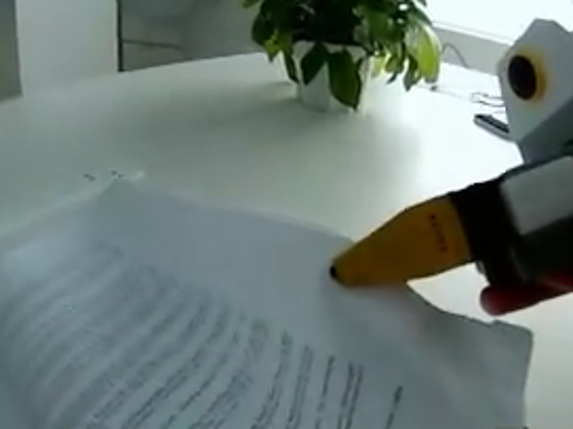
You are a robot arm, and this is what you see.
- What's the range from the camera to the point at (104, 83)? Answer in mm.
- about 952 millimetres
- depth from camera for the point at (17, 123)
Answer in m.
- about 0.688 metres
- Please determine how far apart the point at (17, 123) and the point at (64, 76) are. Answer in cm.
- about 217.0 centimetres
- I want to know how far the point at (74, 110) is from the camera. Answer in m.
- about 0.752 metres
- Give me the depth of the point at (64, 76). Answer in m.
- about 2.506 metres
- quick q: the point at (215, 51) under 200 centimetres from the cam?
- no
